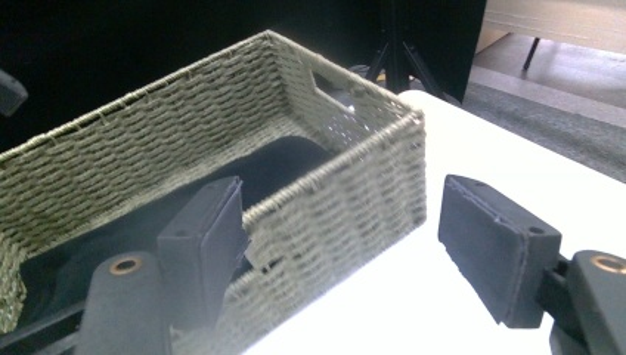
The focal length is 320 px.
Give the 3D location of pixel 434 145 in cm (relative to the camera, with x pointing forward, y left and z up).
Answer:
(38.5, -14.7, 3.7)

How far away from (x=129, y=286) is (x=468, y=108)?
155.7cm

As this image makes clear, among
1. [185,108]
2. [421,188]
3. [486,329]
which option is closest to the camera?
[486,329]

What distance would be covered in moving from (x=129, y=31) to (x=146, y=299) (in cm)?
105.2

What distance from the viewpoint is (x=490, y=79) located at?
1.504m

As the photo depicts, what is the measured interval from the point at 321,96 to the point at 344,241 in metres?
0.179

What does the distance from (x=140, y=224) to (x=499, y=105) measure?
146.6cm

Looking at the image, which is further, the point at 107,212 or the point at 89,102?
the point at 89,102

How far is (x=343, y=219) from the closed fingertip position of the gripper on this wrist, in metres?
0.120

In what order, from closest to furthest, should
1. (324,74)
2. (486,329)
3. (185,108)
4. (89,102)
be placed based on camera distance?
1. (486,329)
2. (324,74)
3. (185,108)
4. (89,102)

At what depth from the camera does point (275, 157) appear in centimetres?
37.0

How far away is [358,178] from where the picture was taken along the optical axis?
0.217 metres

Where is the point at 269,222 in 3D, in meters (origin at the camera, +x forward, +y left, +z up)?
(0.193, 0.026, -0.027)

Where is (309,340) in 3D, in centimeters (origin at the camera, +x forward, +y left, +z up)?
(24.5, 0.2, -12.5)

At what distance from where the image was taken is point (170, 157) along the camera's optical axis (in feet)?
1.326

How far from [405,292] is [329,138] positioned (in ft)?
0.652

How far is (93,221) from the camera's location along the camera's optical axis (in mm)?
390

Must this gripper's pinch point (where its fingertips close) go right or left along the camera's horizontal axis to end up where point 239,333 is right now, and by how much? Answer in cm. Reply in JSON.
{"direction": "left", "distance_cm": 6.2}

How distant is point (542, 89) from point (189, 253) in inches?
67.03

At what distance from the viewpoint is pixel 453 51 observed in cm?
116.3

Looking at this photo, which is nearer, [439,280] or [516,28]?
[439,280]

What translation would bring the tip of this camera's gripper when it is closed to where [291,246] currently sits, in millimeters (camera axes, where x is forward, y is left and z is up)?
(102, 23, -40)

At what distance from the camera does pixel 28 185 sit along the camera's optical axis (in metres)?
0.338

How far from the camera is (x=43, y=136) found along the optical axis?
0.325 m

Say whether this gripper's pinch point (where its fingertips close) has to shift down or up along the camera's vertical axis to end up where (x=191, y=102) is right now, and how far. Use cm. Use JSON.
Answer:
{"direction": "up", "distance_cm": 9.6}

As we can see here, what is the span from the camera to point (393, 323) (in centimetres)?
24.0

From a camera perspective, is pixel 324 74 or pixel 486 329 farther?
pixel 324 74
